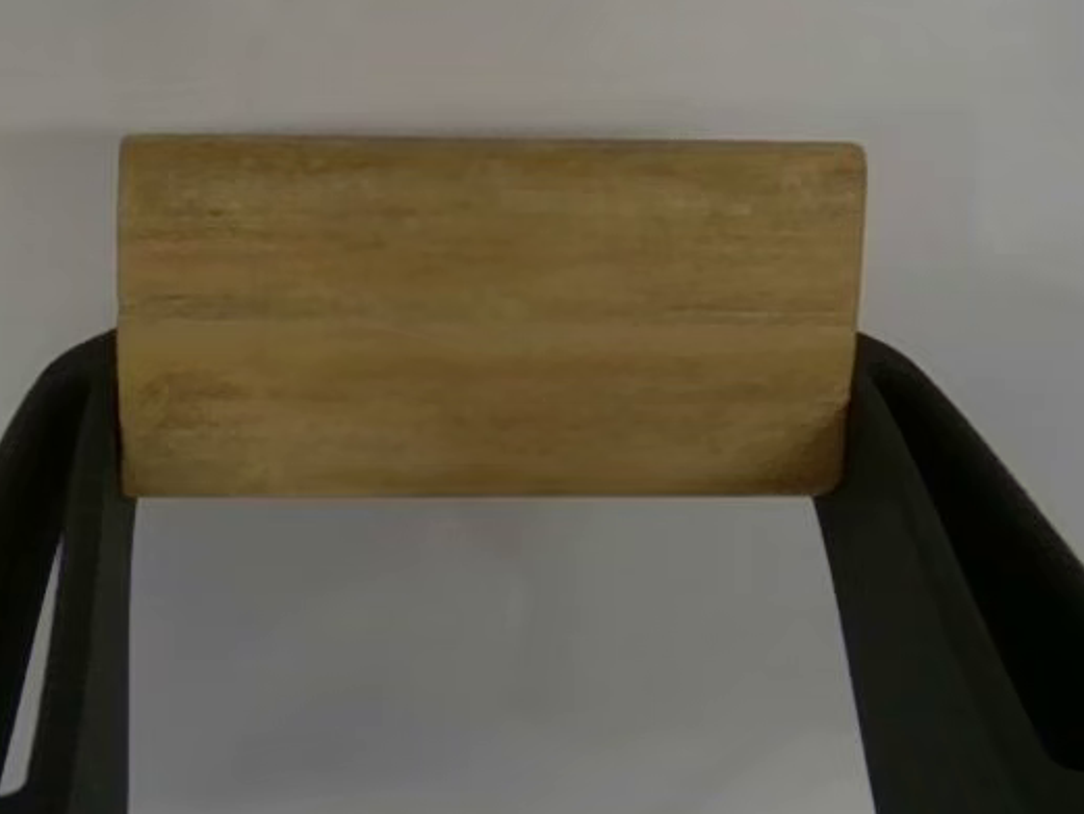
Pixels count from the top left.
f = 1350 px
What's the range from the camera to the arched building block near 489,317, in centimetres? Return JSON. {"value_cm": 11.3}
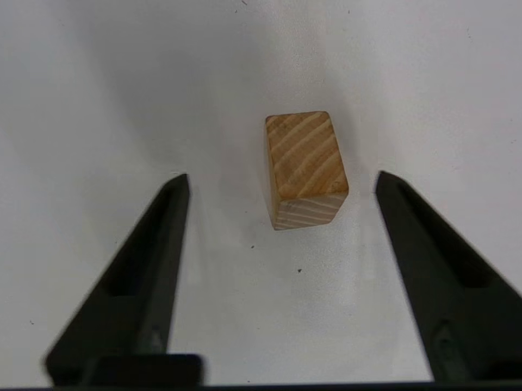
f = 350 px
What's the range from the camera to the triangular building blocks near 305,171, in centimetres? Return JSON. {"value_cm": 12.7}
